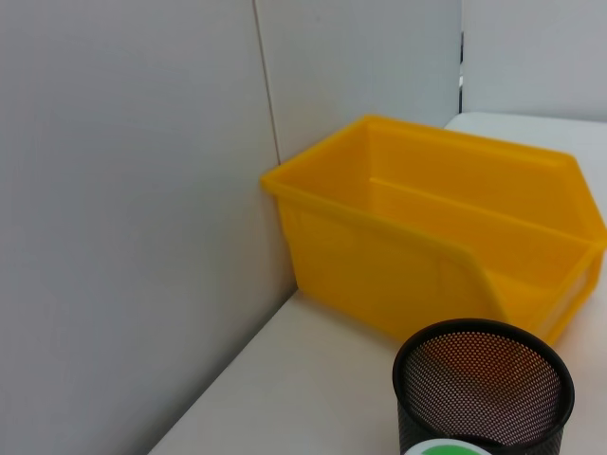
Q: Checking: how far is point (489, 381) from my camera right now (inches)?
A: Roughly 13.0 in from the viewpoint.
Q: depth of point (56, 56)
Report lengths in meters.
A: Somewhere near 0.291 m.
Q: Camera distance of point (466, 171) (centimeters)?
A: That's 47.0 cm.
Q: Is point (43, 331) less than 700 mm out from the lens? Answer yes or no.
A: yes
